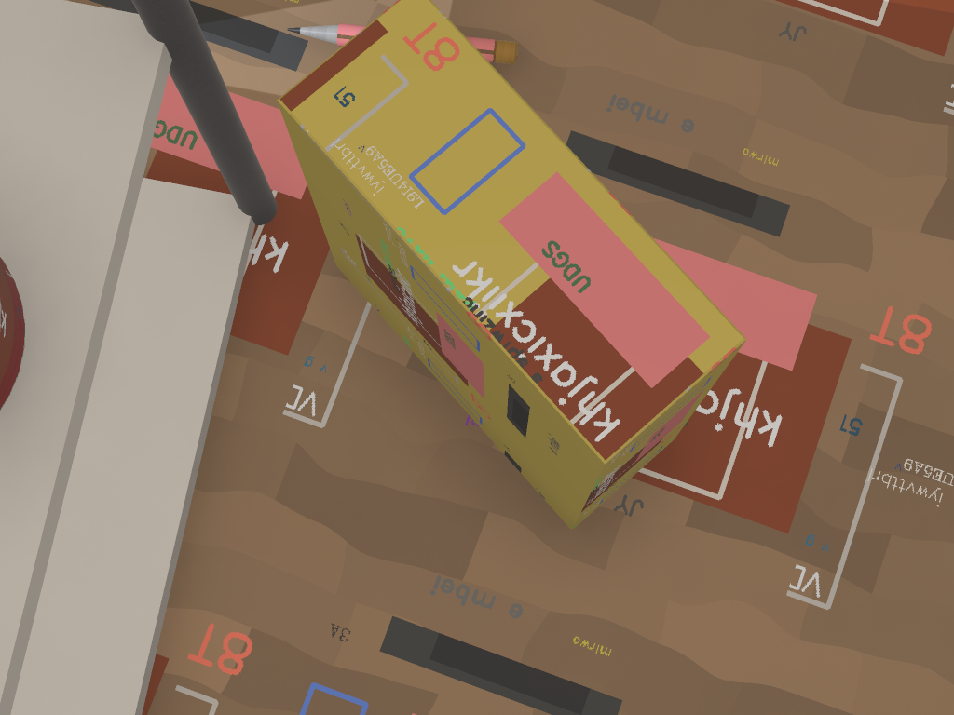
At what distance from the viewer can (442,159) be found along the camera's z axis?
53.4cm

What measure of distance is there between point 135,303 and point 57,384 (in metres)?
0.215

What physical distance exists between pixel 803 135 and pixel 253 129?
0.249 m

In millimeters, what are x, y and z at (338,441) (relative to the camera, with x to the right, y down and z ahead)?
(-61, 37, 734)

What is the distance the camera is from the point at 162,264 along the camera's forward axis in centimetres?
73.6

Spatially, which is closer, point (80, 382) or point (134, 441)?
point (80, 382)

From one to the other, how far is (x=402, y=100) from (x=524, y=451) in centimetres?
17.6

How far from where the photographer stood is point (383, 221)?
536mm

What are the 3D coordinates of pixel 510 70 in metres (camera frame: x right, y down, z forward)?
(0.015, -0.131, 0.767)

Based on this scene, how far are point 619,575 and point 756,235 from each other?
165 mm

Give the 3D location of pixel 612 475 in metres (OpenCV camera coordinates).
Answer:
(0.048, 0.042, 0.599)

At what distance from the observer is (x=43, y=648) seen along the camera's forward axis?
703 mm

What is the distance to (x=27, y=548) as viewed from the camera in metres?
0.511

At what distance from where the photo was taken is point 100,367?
0.727m

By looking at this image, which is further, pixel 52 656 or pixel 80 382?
pixel 52 656

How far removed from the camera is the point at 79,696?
699mm

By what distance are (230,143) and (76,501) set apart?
0.580 ft

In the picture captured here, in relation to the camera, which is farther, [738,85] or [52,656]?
[738,85]

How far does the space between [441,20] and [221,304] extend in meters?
0.230

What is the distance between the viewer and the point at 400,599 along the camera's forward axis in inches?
28.36

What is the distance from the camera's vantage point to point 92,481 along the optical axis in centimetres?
71.7

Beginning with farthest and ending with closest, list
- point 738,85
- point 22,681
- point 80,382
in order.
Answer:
point 738,85, point 22,681, point 80,382

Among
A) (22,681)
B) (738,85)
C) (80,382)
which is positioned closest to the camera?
(80,382)
